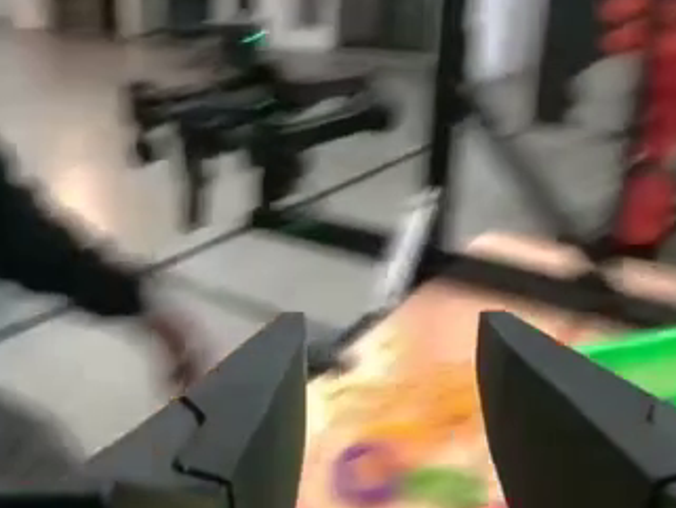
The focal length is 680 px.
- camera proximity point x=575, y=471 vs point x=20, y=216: point x=575, y=471
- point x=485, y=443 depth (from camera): 55.1 cm
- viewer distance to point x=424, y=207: 80.0 cm
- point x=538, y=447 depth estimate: 8.1 cm
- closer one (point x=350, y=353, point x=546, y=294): point x=350, y=353
